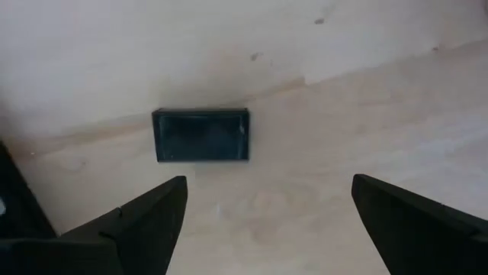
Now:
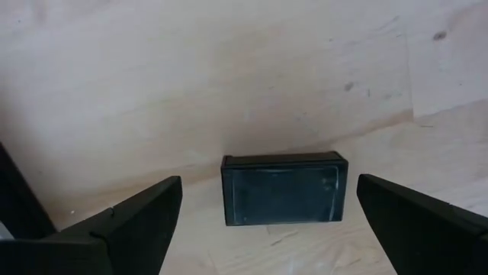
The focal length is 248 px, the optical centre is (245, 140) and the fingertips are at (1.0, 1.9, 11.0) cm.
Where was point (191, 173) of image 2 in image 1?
[128, 123]
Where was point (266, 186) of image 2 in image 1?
[188, 130]
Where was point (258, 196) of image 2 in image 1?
[181, 137]
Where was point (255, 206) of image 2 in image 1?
[180, 146]
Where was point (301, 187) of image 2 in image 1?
[215, 131]
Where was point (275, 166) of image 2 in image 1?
[196, 114]
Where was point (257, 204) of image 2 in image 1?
[181, 144]
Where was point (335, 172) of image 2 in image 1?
[239, 119]
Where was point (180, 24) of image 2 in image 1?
out of view
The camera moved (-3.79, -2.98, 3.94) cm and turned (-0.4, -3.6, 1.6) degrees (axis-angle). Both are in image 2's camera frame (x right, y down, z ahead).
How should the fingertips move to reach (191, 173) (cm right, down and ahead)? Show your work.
In image 1: (128, 123)
Lens distortion: small
Corrected for the turn = (128, 123) rotated by (0.4, 3.6, -1.6) degrees = (146, 125)
Disparity in y = 125 − 173 = -48 px
Pixels from centre = 125 − 140 = -15 px
Depth = (focal length × move down − pixels from centre × move ahead) ÷ disparity = (248 × (-2.98) − (-15) × 3.94) ÷ (-48) = (-739.04 − (-59.1)) ÷ (-48) = -679.94 ÷ (-48) = 14.2 cm
Right of the camera = (x − centre x) × depth ÷ focal length = (191 − 245) × 14.2 ÷ 248 = -3.1 cm
Down from the camera = (y − centre y) × depth ÷ focal length = (173 − 140) × 14.2 ÷ 248 = 1.9 cm
Offset = (right, down, depth) − fingertips = (-3.1, 1.9, 14.2) − (1.0, 1.9, 11.0) = (-4.1, 0.0, 3.2) cm
If I closed now, would that point be between the fingertips? no
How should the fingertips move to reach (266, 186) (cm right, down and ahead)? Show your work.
In image 1: (188, 130)
Lens distortion: small
Corrected for the turn = (188, 130) rotated by (0.4, 3.6, -1.6) degrees = (204, 130)
Disparity in x = 204 − 266 = -62 px
Pixels from centre = 204 − 245 = -41 px
Depth = (focal length × move right − pixels from centre × move ahead) ÷ disparity = (248 × (-3.79) − (-41) × 3.94) ÷ (-62) = (-939.92 − (-161.54)) ÷ (-62) = -778.38 ÷ (-62) = 12.6 cm
Right of the camera = (x − centre x) × depth ÷ focal length = (266 − 245) × 12.6 ÷ 248 = 1.1 cm
Down from the camera = (y − centre y) × depth ÷ focal length = (186 − 140) × 12.6 ÷ 248 = 2.3 cm
Offset = (right, down, depth) − fingertips = (1.1, 2.3, 12.6) − (1.0, 1.9, 11.0) = (0.1, 0.4, 1.6) cm
If I closed now, would that point be between the fingertips? maybe
